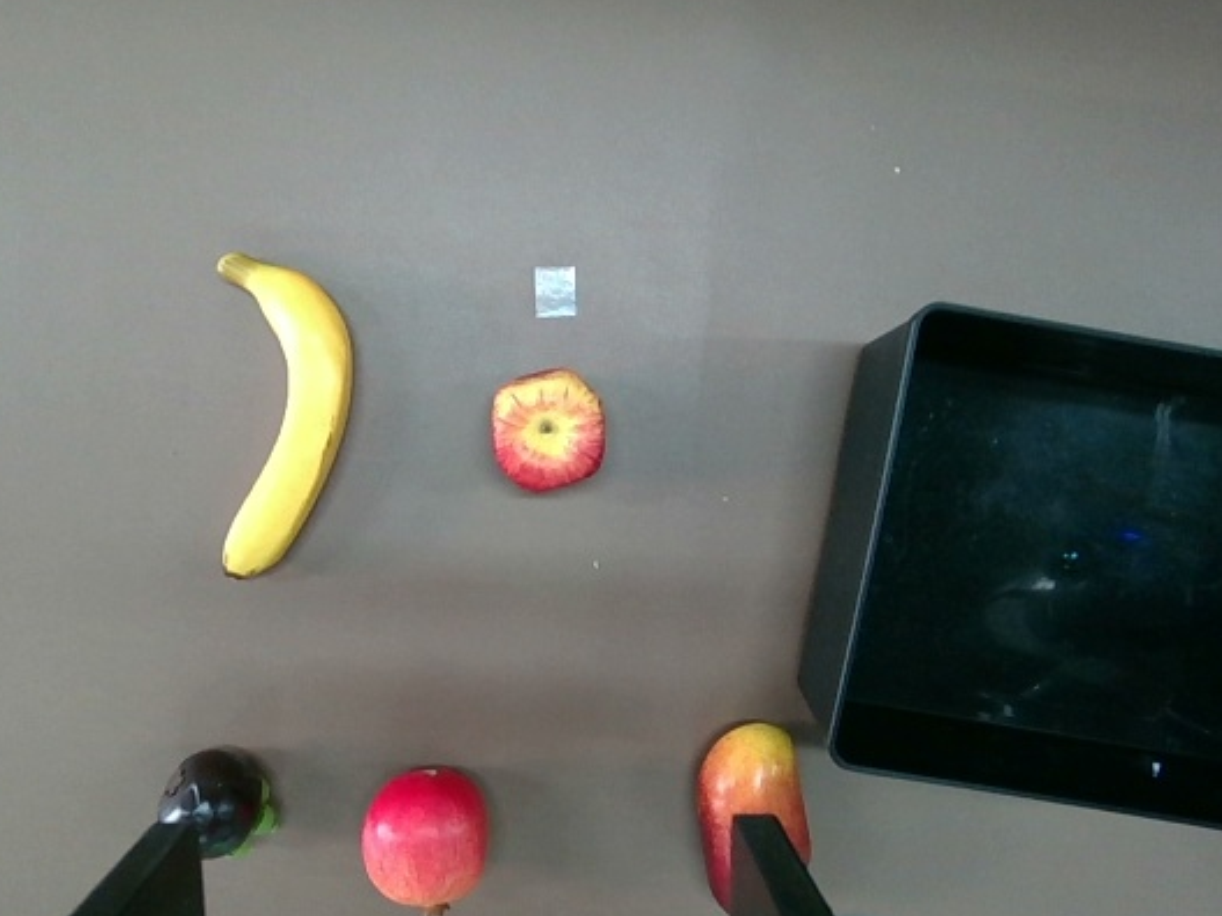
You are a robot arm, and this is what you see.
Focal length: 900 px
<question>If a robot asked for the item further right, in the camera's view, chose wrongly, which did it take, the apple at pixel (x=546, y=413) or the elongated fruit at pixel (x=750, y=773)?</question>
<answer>the apple</answer>
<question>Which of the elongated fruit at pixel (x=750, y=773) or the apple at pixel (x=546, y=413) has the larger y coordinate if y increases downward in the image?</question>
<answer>the elongated fruit</answer>
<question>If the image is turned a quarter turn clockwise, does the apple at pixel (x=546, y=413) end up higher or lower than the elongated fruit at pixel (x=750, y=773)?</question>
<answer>higher</answer>
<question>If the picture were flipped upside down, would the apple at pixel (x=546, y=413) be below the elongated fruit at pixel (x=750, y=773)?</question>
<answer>yes</answer>
